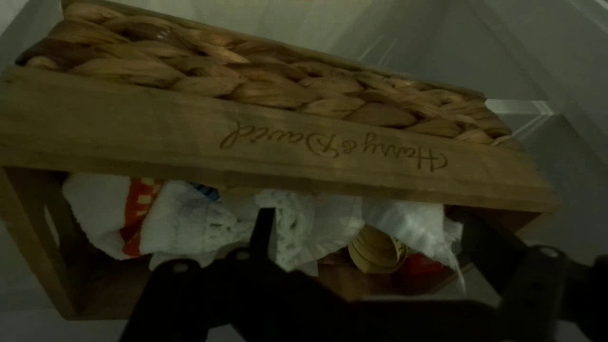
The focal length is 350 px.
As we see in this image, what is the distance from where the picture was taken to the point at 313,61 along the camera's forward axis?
228mm

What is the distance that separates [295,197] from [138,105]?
0.298 ft

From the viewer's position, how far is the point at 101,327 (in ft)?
1.706

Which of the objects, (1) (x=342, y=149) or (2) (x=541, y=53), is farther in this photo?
(2) (x=541, y=53)

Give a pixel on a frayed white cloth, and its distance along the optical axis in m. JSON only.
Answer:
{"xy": [403, 219], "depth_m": 0.189}

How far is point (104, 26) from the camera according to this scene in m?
0.182

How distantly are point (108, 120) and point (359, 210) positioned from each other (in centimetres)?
17.7

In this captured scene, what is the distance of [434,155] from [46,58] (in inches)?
7.82

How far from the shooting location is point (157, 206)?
0.202 metres

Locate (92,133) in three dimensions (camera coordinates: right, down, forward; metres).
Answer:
(-0.083, -0.015, 0.135)

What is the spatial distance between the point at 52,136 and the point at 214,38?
11.0cm

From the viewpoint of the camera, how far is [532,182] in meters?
0.220

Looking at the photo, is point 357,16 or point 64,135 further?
point 357,16

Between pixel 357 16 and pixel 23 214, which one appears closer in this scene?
pixel 23 214

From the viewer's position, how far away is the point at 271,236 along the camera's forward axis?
5.37 inches

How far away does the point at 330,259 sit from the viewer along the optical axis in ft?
1.146

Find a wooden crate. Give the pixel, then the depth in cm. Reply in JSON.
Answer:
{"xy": [294, 152], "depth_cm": 16.6}

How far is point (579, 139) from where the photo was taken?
311 millimetres

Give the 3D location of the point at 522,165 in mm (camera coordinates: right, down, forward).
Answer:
(143, -5, 230)
